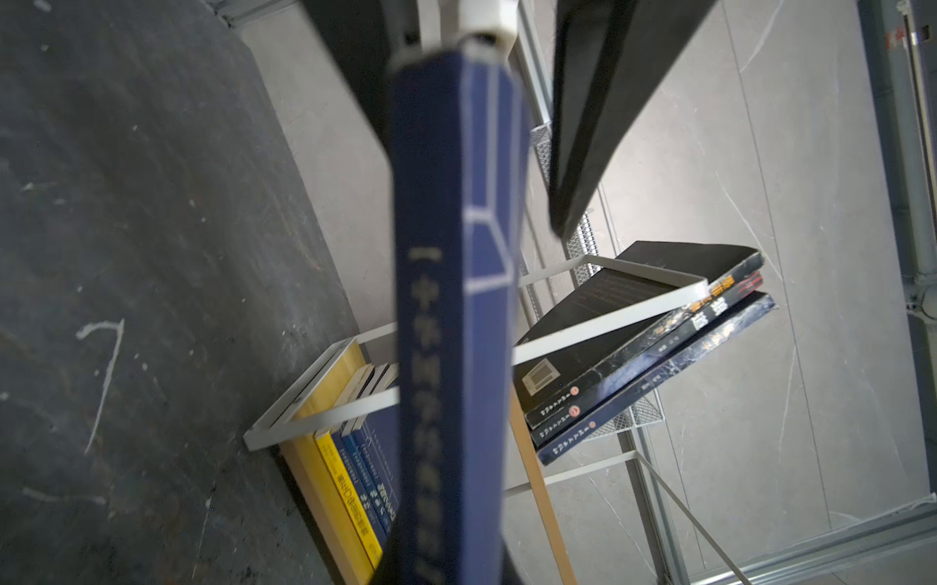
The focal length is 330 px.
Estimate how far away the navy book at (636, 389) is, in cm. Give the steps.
True span ~ 20.8 cm
Edges: (539, 458), (769, 295)
Span in the image = sqrt((769 - 539)**2 + (458 - 295)**2) = 282 px
Distance = focal length * true span / span in the image = 330 * 20.8 / 282 = 24.3 cm
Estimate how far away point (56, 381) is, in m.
0.157
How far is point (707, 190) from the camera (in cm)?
55.9
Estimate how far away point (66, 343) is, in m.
0.165
